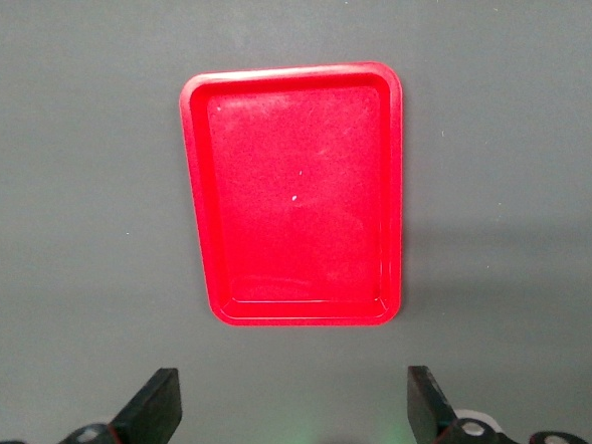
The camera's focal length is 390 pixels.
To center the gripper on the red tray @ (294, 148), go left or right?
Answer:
Left.
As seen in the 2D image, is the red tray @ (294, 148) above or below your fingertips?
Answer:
Above.
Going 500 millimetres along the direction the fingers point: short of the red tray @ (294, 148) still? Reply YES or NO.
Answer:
NO.
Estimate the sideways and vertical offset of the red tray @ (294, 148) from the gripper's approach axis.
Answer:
Left by 22 millimetres and up by 157 millimetres.
